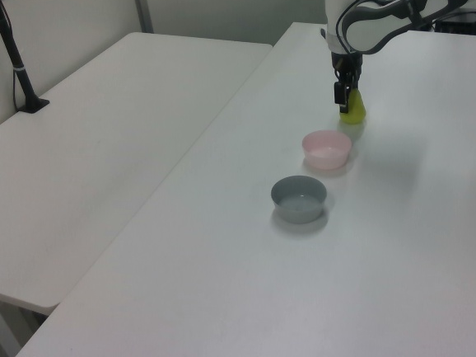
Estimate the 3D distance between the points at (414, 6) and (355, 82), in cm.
38.6
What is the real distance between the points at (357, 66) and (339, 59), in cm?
4.9
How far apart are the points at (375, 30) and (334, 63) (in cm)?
22.8
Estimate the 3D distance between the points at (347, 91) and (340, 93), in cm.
3.4
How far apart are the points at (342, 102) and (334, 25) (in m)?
0.194
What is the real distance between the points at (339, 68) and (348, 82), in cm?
4.6
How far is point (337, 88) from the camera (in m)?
1.218
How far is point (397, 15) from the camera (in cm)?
96.8
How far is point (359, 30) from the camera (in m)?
1.010
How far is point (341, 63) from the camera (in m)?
1.202
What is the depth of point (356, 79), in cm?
130.6
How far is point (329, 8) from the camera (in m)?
1.118
